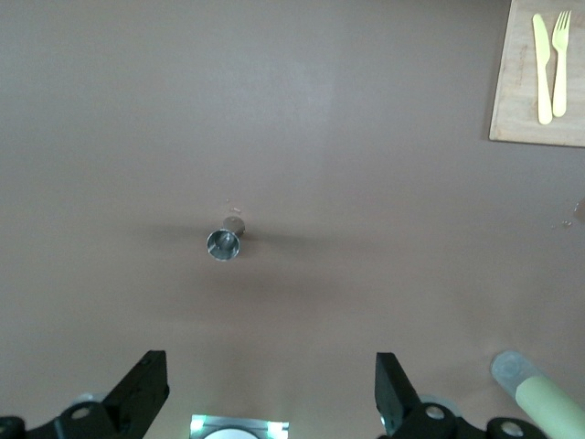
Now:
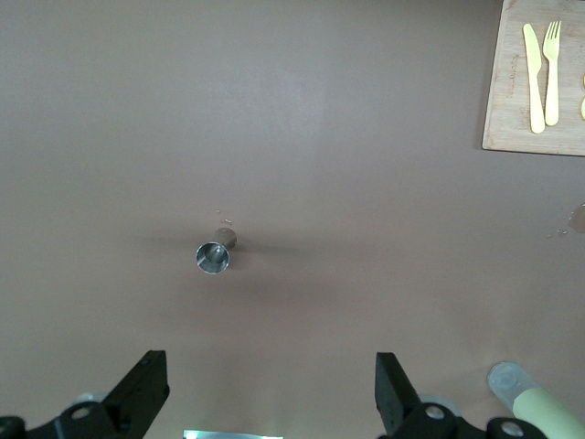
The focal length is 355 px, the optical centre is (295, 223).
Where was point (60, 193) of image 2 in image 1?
[71, 181]
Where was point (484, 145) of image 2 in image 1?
[491, 136]
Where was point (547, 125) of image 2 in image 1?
[554, 117]
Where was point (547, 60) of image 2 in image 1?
[556, 51]
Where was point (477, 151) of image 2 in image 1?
[484, 142]
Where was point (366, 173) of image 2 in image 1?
[374, 163]
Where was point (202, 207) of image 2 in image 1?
[211, 195]
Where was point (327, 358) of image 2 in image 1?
[333, 346]
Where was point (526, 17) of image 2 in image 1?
[535, 8]
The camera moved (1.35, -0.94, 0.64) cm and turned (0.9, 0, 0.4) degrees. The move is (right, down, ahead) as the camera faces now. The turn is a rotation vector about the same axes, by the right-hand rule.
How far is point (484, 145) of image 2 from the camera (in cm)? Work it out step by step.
Same point in image 1: (491, 136)
Lens distortion: small
Without the rotation = (491, 136) rotated by (-0.9, 0, -0.4) degrees = (490, 141)
Shift in x = 490 − 484 = 6 px, too small to triangulate
Depth by eye ≈ 60.5 cm
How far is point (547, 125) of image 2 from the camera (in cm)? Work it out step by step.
Same point in image 1: (554, 117)
Lens distortion: small
Without the rotation = (554, 117) rotated by (-0.9, 0, -0.4) degrees = (552, 121)
Shift in x = 552 − 547 = 5 px, too small to triangulate
Depth by eye ≈ 59.1 cm
